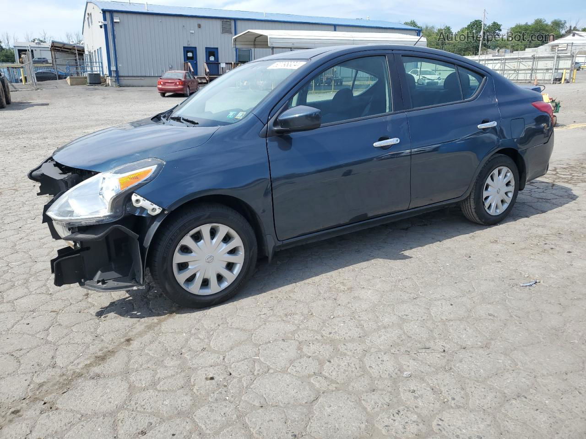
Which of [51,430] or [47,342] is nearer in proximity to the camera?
[51,430]

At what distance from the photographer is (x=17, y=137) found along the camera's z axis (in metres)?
11.7

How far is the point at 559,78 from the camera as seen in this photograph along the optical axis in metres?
30.8

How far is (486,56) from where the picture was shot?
42.8 meters

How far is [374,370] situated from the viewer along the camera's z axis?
2.66 m

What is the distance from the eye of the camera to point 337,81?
3.88 metres

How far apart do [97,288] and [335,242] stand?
2.27 meters

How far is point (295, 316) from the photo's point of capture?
3258 mm

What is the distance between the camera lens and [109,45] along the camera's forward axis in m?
33.4

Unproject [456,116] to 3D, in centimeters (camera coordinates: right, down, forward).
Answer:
(149, -94, 435)

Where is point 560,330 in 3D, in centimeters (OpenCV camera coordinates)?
(167, 70, 300)

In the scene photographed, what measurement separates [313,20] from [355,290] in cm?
4126

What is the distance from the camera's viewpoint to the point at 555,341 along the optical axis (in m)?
2.89

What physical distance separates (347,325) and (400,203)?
1.45 m

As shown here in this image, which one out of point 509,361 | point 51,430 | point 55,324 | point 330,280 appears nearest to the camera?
point 51,430

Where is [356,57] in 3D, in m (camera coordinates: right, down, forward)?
(0.52, -1.33, 3.95)

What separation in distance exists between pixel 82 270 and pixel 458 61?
3758 millimetres

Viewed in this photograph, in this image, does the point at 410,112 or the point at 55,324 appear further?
the point at 410,112

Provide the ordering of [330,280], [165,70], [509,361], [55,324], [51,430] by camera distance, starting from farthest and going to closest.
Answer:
[165,70], [330,280], [55,324], [509,361], [51,430]

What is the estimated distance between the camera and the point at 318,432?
2219 mm

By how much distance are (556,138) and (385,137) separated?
793 centimetres

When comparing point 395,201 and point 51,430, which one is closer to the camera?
point 51,430

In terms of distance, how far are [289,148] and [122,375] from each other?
6.13 feet
